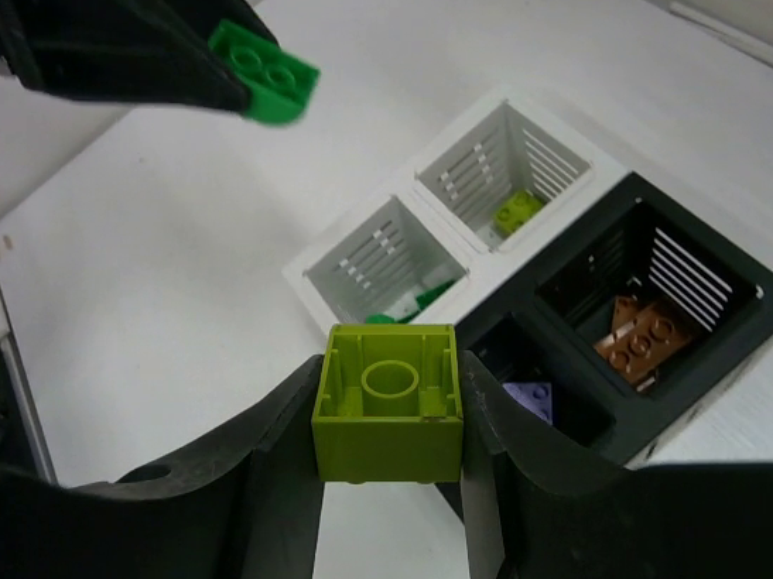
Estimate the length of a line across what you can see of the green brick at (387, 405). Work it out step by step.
True size: about 3.9 cm
Endpoints: (387, 325), (387, 480)
Size in pixels = 480 - 325 = 155 px
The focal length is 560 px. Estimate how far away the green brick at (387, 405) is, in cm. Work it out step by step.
Depth = focal length * true size / size in pixels = 560 * 3.9 / 155 = 14.1 cm
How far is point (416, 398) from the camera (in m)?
0.132
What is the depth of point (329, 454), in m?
0.122
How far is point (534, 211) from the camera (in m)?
0.403
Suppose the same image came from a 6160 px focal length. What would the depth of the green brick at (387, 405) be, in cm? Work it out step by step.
Depth = focal length * true size / size in pixels = 6160 * 3.9 / 155 = 155.0 cm
